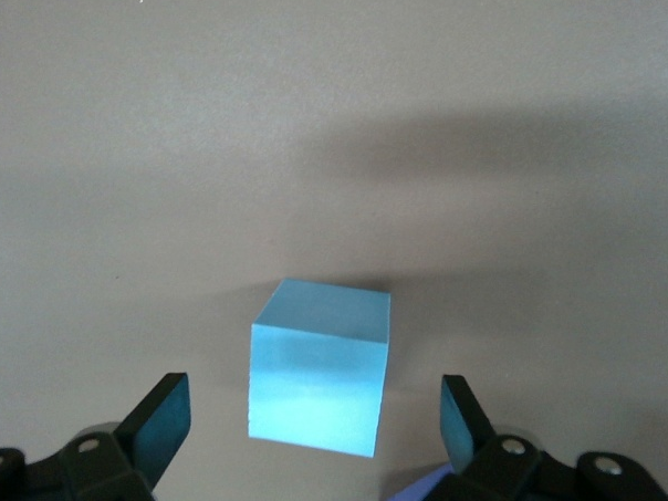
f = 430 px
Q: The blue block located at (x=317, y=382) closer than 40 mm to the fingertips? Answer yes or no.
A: Yes
